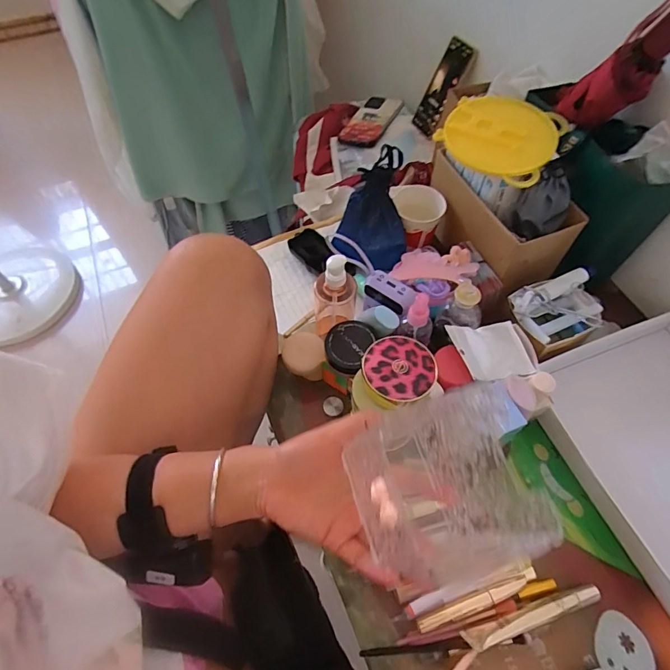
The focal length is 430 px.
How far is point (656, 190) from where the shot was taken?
47.2 cm

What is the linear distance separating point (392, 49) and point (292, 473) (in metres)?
1.205

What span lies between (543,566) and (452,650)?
12.9 cm

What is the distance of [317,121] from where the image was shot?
0.865 m

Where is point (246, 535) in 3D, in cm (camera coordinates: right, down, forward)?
(-14.0, 32.0, 68.6)

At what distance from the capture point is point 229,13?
0.840 m

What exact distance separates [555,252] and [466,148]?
17.2 cm

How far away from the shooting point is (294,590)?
0.704 metres

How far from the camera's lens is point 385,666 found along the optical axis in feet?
1.331

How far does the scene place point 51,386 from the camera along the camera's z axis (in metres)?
0.334

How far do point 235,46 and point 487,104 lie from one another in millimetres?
629

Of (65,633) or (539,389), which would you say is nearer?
(65,633)

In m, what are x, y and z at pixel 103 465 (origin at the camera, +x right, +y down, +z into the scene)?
(-0.188, 0.106, 0.350)

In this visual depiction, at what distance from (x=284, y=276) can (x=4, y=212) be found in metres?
2.319

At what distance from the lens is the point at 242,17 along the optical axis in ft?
2.814

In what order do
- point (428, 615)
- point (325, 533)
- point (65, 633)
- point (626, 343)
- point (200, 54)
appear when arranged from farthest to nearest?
1. point (200, 54)
2. point (626, 343)
3. point (428, 615)
4. point (325, 533)
5. point (65, 633)

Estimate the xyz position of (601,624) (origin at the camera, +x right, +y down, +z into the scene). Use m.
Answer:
(0.260, 0.283, 0.421)

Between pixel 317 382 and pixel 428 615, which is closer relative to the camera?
pixel 428 615

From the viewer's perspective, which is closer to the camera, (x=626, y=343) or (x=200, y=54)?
(x=626, y=343)

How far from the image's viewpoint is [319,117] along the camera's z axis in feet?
2.808

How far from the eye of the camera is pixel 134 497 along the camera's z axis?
0.335 meters

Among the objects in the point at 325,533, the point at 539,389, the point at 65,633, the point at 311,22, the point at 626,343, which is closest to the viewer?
the point at 65,633

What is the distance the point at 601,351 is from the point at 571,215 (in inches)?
7.21
